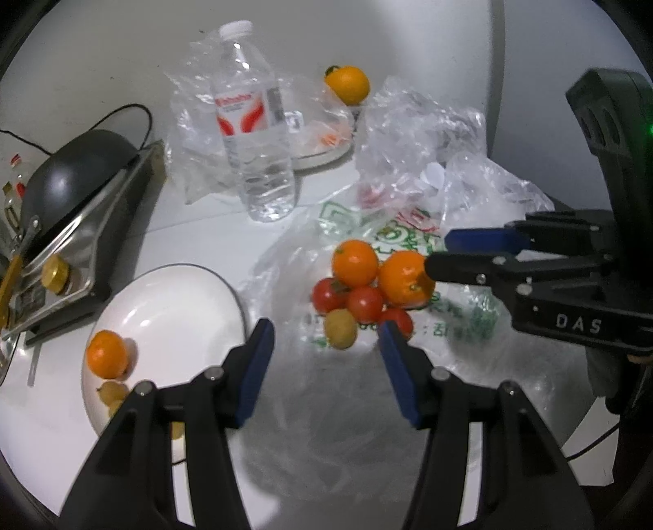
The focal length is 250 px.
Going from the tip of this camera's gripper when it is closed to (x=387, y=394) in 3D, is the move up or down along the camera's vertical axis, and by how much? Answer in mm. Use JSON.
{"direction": "down", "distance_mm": 53}

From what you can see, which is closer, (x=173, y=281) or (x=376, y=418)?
(x=376, y=418)

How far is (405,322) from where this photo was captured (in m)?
0.160

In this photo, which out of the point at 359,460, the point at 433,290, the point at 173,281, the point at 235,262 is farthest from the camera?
the point at 235,262

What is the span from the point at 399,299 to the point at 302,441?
11.7cm

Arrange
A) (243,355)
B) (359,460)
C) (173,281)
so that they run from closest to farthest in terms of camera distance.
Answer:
1. (243,355)
2. (359,460)
3. (173,281)

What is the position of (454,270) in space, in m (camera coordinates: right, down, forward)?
(0.069, 0.004, 0.121)

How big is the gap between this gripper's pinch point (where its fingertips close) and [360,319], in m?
0.053

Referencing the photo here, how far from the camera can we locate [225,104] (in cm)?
18.4

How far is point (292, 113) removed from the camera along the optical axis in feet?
1.017

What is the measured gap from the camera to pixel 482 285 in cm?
10.7

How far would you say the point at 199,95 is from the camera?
0.211m

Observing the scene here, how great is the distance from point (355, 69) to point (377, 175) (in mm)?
340

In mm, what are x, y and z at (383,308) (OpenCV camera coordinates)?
(44, 34, 181)

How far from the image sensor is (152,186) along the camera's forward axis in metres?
0.422

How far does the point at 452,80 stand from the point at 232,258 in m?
0.764

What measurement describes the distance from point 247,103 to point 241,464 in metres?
0.284

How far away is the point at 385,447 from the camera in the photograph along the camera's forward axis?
0.121 m

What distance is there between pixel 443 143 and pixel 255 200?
0.707ft

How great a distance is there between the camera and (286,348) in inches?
6.64

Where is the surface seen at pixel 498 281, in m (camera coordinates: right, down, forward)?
(0.078, 0.008, 0.093)

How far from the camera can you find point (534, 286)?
0.072 metres

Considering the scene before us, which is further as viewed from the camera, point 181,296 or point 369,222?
point 369,222

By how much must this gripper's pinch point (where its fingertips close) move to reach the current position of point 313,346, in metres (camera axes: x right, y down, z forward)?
(-0.008, 0.026, 0.045)

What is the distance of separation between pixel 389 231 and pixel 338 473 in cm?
22.2

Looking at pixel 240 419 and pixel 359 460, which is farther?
pixel 359 460

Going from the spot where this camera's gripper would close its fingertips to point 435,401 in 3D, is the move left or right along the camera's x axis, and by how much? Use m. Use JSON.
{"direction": "right", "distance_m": 0.036}
